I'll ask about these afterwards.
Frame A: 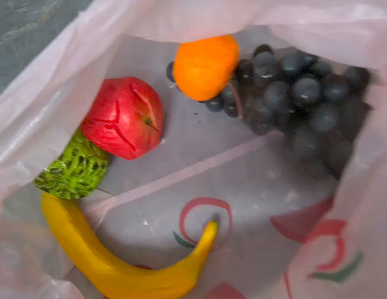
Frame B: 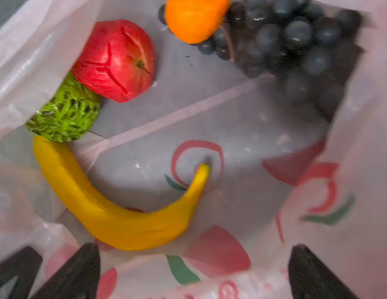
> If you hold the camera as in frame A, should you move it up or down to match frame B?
Down
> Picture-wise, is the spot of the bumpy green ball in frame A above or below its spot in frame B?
Below
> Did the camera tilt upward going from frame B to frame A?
Yes
